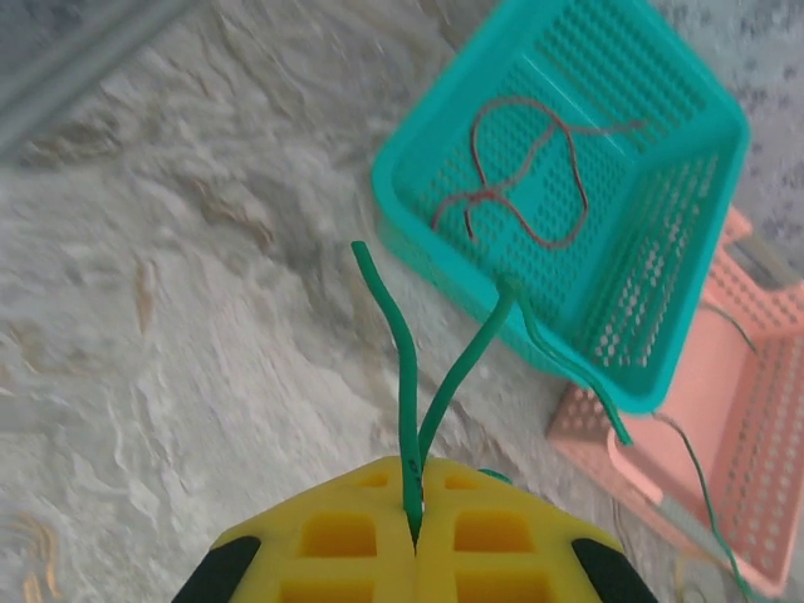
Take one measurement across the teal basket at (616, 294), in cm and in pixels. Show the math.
Actual span ≈ 27.3 cm
Edge pixels: (518, 280), (673, 33)
Span in pixels = √((673 - 518)² + (280 - 33)²) = 292 px
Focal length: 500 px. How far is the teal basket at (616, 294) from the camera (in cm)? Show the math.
Depth = focal length × actual span / span in pixels = 500 × 27.3 / 292 = 46.7 cm
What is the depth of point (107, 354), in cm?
30.8
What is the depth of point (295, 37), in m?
0.41
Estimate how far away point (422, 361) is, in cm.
39.5
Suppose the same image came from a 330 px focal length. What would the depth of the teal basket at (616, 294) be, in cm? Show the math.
Depth = focal length × actual span / span in pixels = 330 × 27.3 / 292 = 30.9 cm
